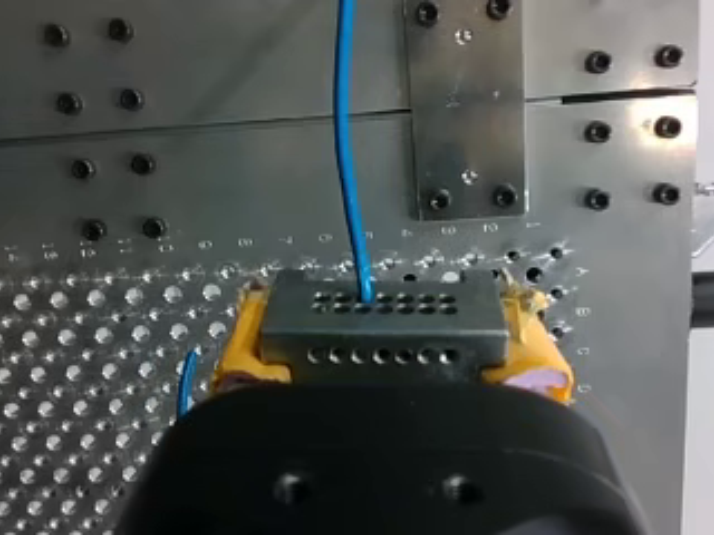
Which one is deeper in the image, the spot at pixel (670,105) or the spot at pixel (18,279)?
Answer: Ranking the spot at pixel (18,279) and the spot at pixel (670,105) by depth, the farther comes out as the spot at pixel (18,279).
which of the spot at pixel (177,190) and the spot at pixel (465,339) does the camera see from farther away
Answer: Checking the spot at pixel (177,190) against the spot at pixel (465,339), the farther from the camera turns out to be the spot at pixel (177,190).
How much distance lies between the spot at pixel (465,339) and the spot at pixel (670,105), point to point?
Answer: The Euclidean distance from the spot at pixel (465,339) to the spot at pixel (670,105) measures 23.5 centimeters.
Depth estimate for the spot at pixel (543,177), please.
Answer: The range from the camera to the spot at pixel (543,177) is 30.8 centimeters.
From this vantage point, how far off is the spot at pixel (661,420)?
Answer: In camera coordinates, the spot at pixel (661,420) has a depth of 33.2 centimeters.
In this picture, how far from the camera is the spot at pixel (215,112)?
Answer: Relative to the camera, the spot at pixel (215,112) sits at a depth of 31.8 centimeters.
